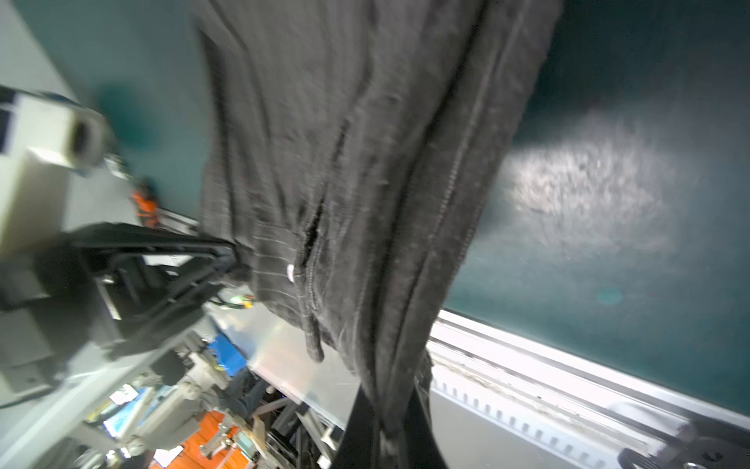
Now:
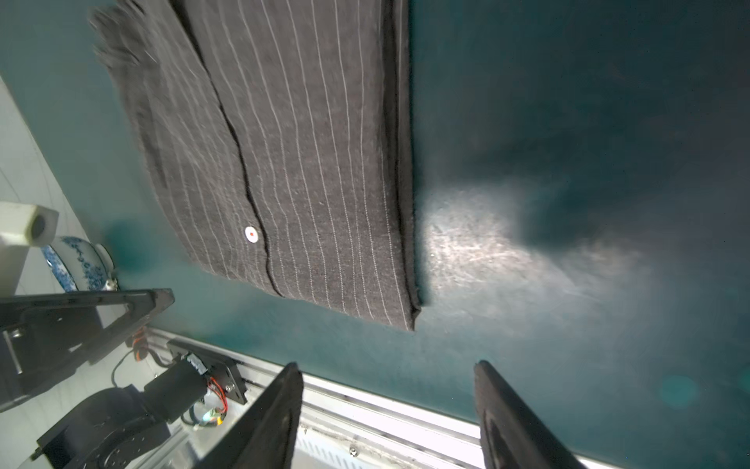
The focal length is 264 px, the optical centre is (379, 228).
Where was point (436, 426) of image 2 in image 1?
[503, 342]
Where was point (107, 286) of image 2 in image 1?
[108, 161]
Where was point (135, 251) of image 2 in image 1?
[141, 123]
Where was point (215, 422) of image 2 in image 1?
[244, 305]
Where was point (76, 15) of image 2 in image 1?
out of view
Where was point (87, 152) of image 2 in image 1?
out of view
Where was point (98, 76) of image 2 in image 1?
out of view
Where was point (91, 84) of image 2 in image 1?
out of view
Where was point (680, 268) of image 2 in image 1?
out of view
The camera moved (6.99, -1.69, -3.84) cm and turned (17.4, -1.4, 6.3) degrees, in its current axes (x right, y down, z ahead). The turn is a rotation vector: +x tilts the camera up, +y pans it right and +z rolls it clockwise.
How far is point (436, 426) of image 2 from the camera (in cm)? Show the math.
Same point in image 1: (503, 342)
Lens distortion: small, but non-square pixels can throw off triangulation
Depth by eye ≈ 21.2 cm
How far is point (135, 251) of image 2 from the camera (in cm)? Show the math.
Same point in image 1: (141, 123)
Lens distortion: small
Corrected for the turn = (141, 123) rotated by (-17.4, 1.4, -6.3) degrees = (160, 233)
Disparity in x = 160 - 135 = 25 px
Pixels from centre = 160 - 379 = -219 px
Depth = (focal length · move right - pixels from centre · move ahead) / disparity = (264 · 6.99 - (-219) · (-3.84)) / 25 = (1845.36 - 840.96) / 25 = 1004.4 / 25 = 40.2 cm
